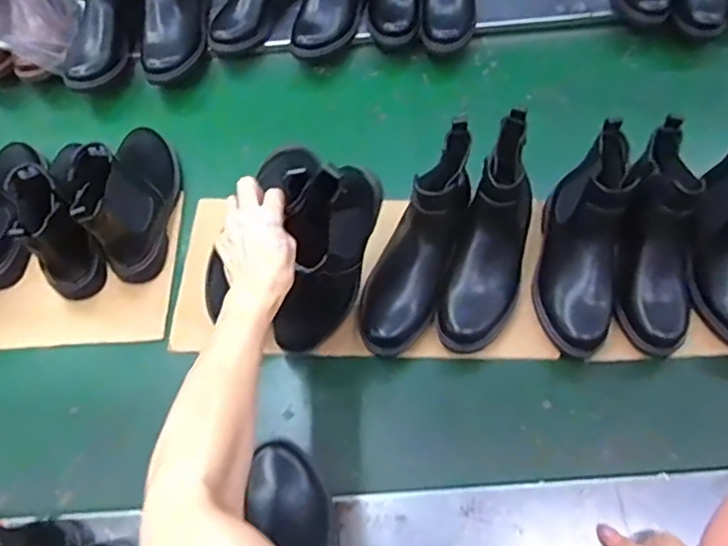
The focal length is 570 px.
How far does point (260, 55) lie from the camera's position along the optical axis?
3.331 feet

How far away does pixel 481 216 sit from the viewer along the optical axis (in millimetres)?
722

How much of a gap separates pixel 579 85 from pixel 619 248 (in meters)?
0.427

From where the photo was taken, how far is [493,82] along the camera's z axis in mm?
1007

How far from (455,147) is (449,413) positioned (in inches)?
13.21

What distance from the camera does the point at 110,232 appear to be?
756mm

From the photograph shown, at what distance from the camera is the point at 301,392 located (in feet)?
2.516

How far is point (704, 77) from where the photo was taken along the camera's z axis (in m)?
0.972

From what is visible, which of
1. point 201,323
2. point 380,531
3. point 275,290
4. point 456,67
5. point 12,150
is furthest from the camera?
point 456,67

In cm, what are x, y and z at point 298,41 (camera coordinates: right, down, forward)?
(-11.1, -39.1, 96.8)

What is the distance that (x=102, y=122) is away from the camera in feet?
3.375

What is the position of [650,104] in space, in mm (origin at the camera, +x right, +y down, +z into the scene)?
(497, -292, 992)

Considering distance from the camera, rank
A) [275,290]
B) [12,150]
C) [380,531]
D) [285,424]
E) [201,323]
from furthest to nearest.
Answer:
[12,150] → [201,323] → [285,424] → [380,531] → [275,290]

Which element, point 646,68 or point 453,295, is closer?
point 453,295

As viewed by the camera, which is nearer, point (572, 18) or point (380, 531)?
point (380, 531)

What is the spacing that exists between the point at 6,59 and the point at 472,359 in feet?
3.013

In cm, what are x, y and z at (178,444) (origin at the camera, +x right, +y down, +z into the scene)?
(-12.0, 11.0, 37.0)

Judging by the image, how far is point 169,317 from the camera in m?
0.815

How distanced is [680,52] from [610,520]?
784 mm

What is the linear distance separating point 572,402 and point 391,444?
234mm

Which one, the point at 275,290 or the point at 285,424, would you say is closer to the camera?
the point at 275,290

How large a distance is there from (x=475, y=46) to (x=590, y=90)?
0.705ft

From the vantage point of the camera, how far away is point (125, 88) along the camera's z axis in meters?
1.036
